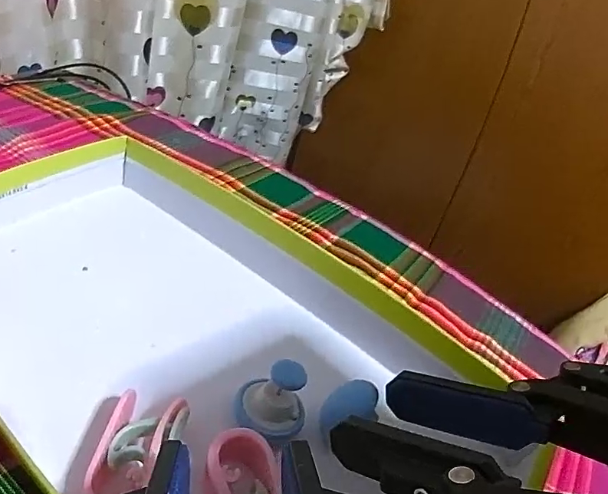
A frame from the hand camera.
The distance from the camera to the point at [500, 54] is 83cm.
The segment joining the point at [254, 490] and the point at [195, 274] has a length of 12cm.
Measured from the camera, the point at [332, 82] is 97cm away.
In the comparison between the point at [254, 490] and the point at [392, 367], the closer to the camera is the point at [254, 490].
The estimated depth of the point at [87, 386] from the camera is 16cm.
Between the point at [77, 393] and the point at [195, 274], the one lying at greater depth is the point at [195, 274].
